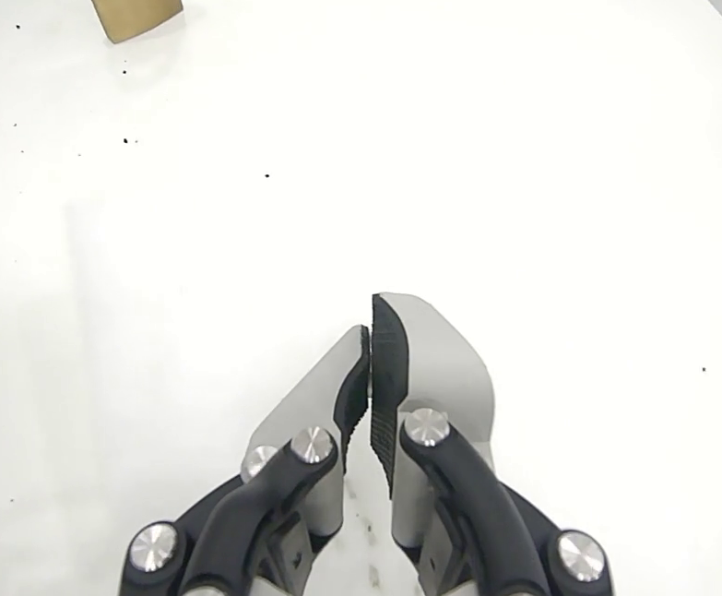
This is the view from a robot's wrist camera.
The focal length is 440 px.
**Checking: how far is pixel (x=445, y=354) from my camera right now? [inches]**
about 3.7 in

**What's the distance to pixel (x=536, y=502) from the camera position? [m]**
about 0.162 m

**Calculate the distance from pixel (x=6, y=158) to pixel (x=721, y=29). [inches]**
about 17.6 in

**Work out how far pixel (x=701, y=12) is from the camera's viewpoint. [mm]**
about 305 mm

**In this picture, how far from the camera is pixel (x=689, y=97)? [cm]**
about 26.4 cm

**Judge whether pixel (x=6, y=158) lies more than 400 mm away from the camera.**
no

